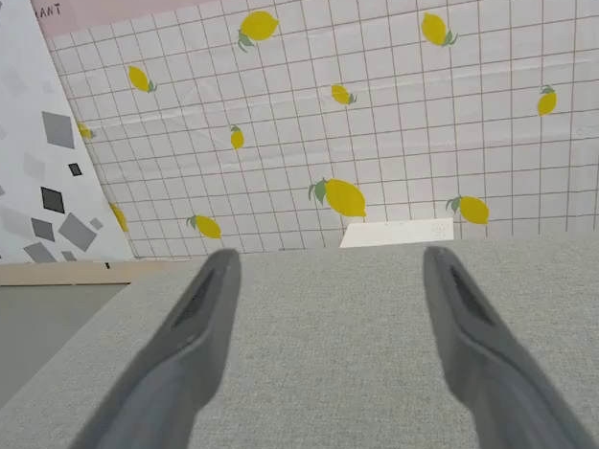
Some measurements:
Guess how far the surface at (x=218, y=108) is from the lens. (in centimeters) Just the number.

98.2

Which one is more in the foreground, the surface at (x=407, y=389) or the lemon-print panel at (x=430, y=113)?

surface at (x=407, y=389)

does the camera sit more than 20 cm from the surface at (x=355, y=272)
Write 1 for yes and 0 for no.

1

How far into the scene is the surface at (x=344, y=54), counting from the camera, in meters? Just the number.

0.870

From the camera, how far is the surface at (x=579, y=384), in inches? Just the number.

9.9

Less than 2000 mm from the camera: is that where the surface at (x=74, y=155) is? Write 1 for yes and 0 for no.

1

